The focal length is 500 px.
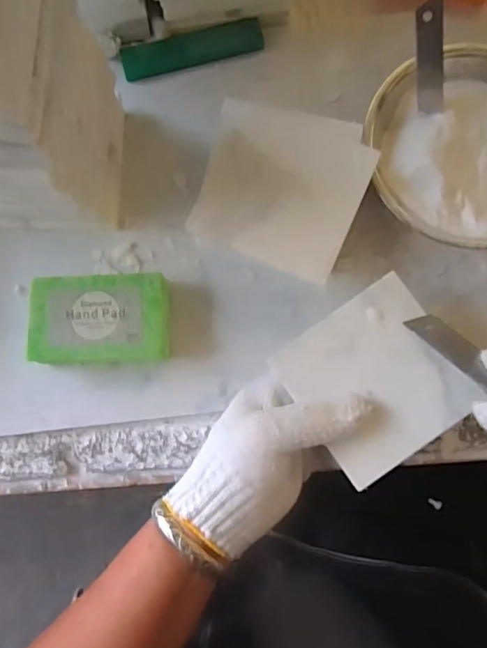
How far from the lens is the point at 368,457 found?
314mm

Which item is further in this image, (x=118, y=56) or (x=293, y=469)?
(x=118, y=56)

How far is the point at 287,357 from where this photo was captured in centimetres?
32.2

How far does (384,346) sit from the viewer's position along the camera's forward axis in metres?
0.318

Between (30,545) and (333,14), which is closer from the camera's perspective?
(333,14)

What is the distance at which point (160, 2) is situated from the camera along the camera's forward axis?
14.78 inches

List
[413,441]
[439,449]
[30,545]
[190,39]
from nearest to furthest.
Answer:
1. [413,441]
2. [439,449]
3. [190,39]
4. [30,545]

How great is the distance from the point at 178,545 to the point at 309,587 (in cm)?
20.1

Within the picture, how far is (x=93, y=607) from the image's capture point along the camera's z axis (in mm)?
288

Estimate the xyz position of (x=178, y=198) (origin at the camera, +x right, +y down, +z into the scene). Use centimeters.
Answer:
(-5.0, -9.7, 38.8)

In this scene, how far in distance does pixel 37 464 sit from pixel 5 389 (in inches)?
2.37

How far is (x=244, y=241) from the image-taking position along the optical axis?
1.083 feet

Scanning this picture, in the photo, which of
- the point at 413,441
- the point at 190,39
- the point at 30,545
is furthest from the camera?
the point at 30,545

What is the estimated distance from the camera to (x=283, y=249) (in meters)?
0.329

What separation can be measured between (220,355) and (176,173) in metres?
0.146

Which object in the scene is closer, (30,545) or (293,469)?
(293,469)

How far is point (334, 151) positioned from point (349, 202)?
0.037 meters

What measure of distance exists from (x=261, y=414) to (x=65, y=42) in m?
0.235

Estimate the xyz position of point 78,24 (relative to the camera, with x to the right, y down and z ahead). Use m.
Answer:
(-0.095, -0.173, 0.290)

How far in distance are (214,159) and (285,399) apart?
0.169 metres

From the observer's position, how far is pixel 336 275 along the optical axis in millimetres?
373

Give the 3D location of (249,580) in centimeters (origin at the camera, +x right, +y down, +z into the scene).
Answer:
(0.5, 22.2, 43.5)

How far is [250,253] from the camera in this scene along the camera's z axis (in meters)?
0.329
